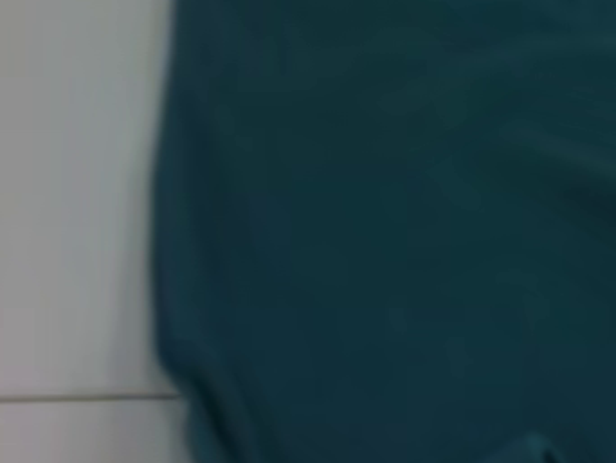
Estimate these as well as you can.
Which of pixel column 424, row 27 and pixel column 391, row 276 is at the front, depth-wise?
Pixel column 391, row 276.
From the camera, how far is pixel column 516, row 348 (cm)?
Around 34.8 centimetres.
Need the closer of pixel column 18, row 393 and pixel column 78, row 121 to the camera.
Pixel column 18, row 393.
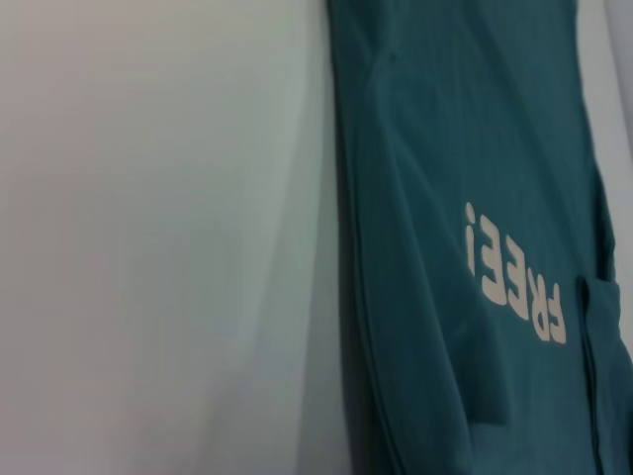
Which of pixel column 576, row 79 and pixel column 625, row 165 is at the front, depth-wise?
Pixel column 576, row 79.
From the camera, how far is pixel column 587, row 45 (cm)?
Around 84.0 centimetres.
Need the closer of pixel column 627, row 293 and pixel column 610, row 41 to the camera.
Pixel column 627, row 293.
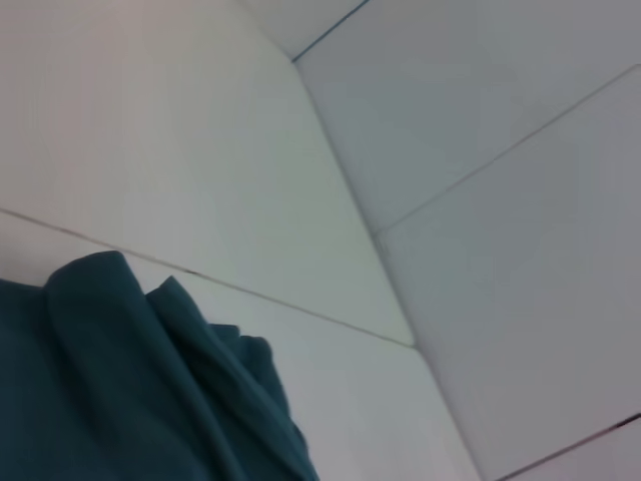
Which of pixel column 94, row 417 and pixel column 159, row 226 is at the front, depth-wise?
Pixel column 94, row 417.
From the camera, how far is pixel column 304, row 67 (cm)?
Around 107.2 centimetres.
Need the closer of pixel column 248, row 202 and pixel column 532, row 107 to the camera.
Pixel column 248, row 202.
